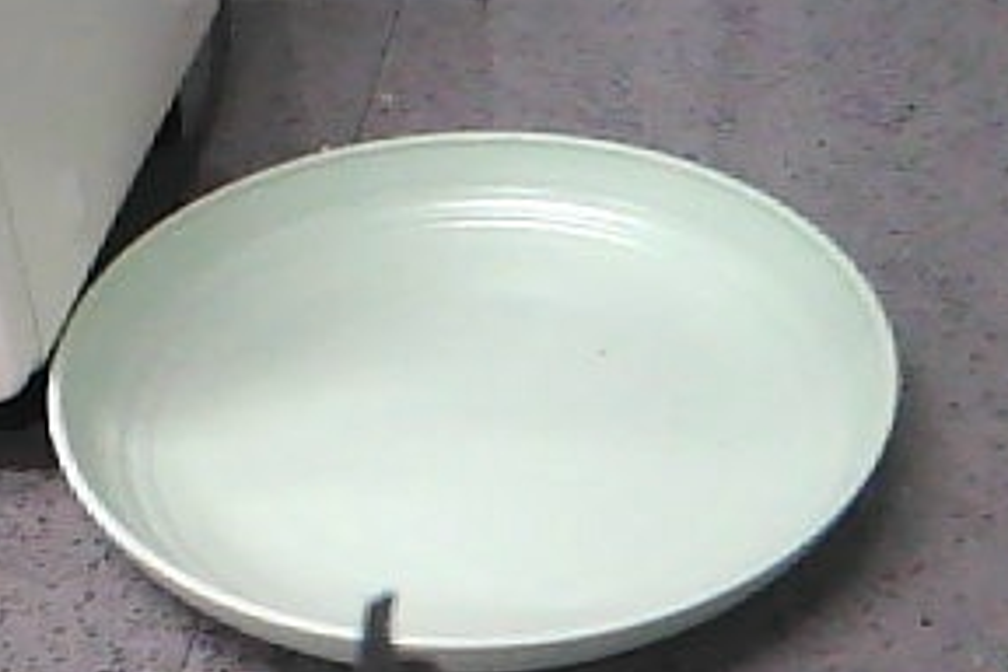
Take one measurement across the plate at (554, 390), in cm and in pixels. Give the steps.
Physical size ~ 18.8 cm
Edge pixels: (50, 402), (894, 402)
Size in the image = 894 - 50 = 844 px
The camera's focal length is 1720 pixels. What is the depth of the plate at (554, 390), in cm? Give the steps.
Distance from the camera = focal length * physical size / size in the image = 1720 * 18.8 / 844 = 38.3 cm
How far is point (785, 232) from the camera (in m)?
0.43
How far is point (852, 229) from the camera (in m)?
0.48
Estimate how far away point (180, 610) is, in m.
0.38
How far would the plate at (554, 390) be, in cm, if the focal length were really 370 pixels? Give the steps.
Distance from the camera = focal length * physical size / size in the image = 370 * 18.8 / 844 = 8.2 cm
